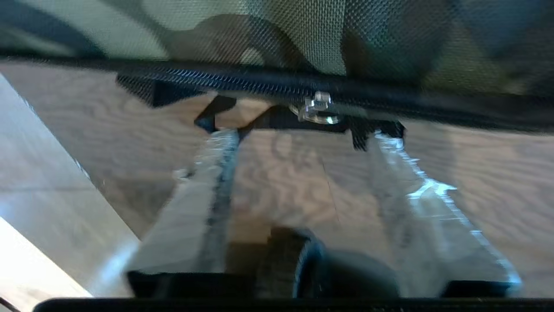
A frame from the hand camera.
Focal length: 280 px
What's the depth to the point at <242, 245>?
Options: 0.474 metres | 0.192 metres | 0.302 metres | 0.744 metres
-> 0.474 metres
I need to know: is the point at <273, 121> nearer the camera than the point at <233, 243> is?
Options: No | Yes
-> Yes
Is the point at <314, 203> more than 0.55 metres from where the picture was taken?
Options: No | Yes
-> No
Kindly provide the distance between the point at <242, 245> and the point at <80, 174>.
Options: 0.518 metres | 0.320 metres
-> 0.320 metres
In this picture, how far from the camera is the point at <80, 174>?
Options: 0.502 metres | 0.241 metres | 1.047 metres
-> 0.502 metres
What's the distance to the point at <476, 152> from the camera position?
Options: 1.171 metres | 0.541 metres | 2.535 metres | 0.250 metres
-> 0.250 metres
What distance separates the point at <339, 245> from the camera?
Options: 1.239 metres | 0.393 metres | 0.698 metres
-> 0.393 metres
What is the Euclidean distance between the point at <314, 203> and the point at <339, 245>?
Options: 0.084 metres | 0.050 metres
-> 0.084 metres
